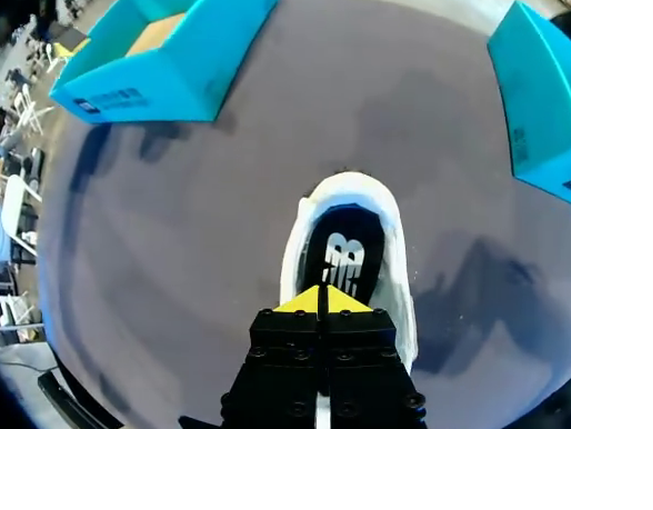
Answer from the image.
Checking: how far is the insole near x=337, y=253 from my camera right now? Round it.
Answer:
16 cm
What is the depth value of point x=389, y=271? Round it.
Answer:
15 cm
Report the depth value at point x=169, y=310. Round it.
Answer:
26 cm
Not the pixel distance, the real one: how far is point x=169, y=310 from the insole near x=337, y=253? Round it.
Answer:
23 cm
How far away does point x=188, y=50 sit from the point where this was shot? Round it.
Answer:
18 cm
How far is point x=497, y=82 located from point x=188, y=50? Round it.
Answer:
45 cm
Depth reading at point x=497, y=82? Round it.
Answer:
22 cm
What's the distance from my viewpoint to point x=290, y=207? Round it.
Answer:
25 cm
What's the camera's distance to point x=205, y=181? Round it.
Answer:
27 cm
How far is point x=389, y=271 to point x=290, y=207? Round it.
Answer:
13 cm
